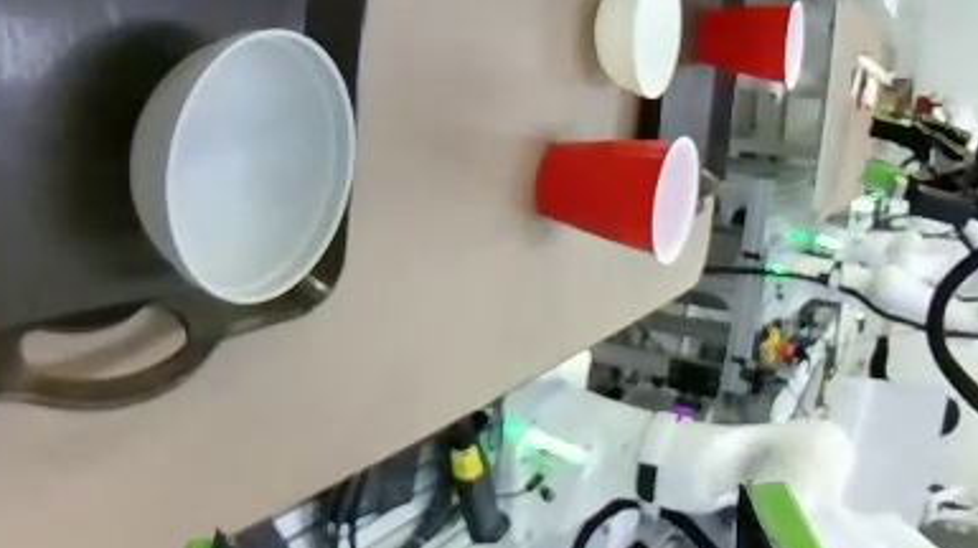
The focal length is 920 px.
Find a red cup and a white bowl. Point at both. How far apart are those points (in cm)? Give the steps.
Red cup: at (616, 191), depth ≈ 67.7 cm
White bowl: at (242, 145), depth ≈ 40.8 cm
Gap in the image plane ≈ 21.7 cm
Depth gap = 67.7 - 40.8 = 26.9 cm
Total distance = sqrt(gap in the image plane^2 + depth gap^2) = sqrt(21.7^2 + 26.9^2) = 34.6 cm
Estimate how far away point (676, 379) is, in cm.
268.7
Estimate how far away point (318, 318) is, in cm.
50.6
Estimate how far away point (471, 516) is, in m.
0.971
